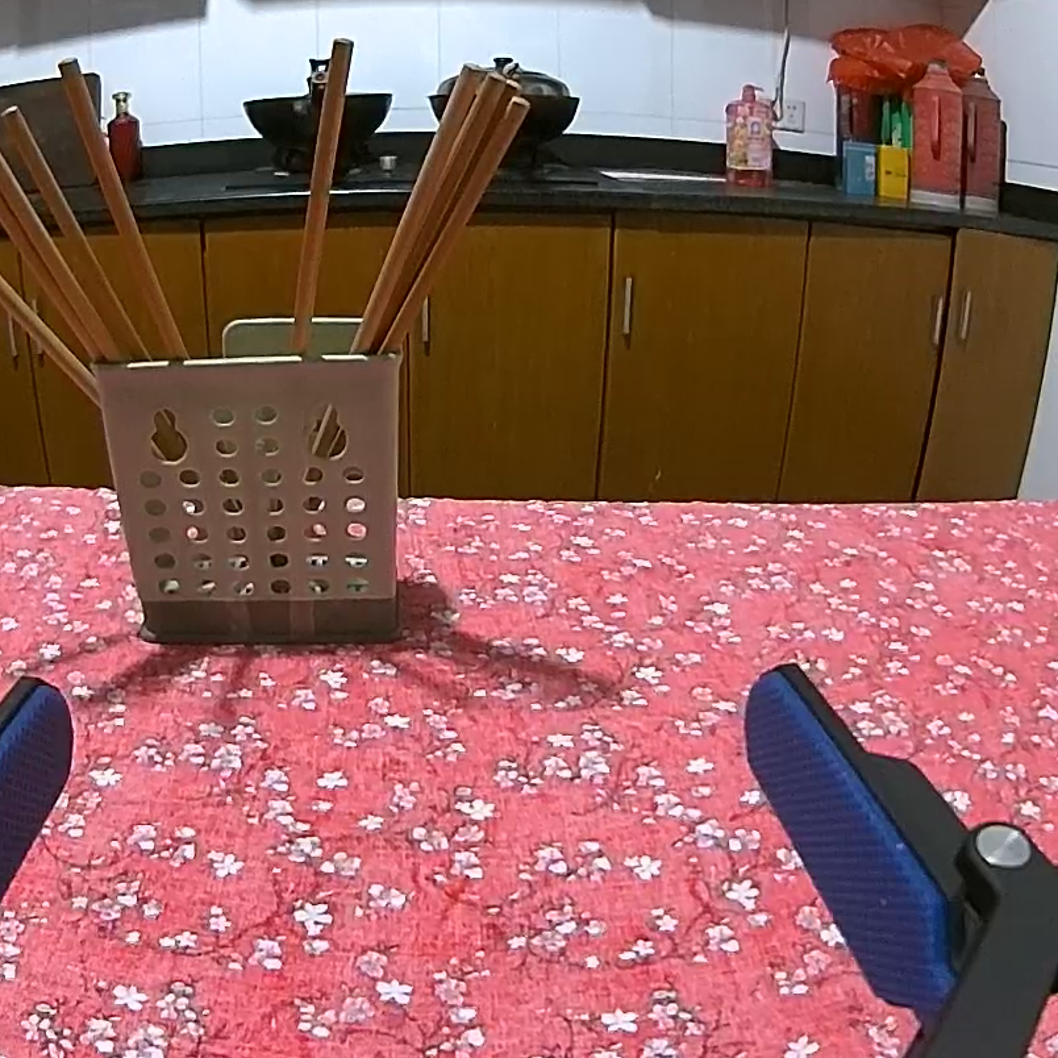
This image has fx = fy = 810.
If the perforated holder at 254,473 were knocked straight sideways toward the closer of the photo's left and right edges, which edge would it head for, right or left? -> Left.
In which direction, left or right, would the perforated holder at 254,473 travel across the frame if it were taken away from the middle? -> Left.
